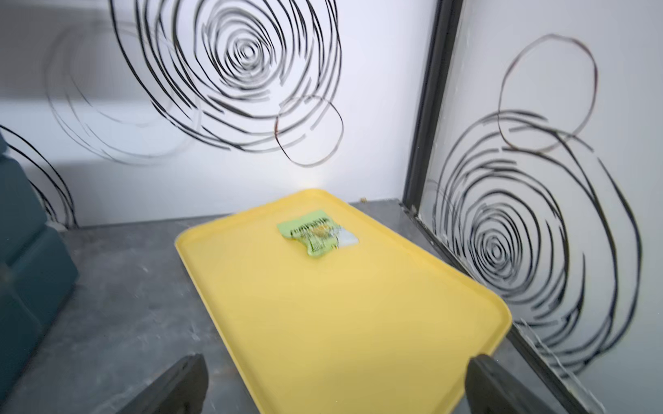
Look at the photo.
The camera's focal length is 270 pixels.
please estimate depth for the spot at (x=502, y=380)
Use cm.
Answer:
It's about 7.8 centimeters away.
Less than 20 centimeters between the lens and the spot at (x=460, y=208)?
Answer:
No.
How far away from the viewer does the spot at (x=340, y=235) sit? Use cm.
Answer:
The spot at (x=340, y=235) sits about 42.6 centimeters away.
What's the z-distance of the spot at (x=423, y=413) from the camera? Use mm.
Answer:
The camera is 221 millimeters from the spot at (x=423, y=413).
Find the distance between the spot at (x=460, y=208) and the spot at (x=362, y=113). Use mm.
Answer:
The distance is about 231 millimeters.
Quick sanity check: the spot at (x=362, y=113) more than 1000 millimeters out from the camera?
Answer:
No.
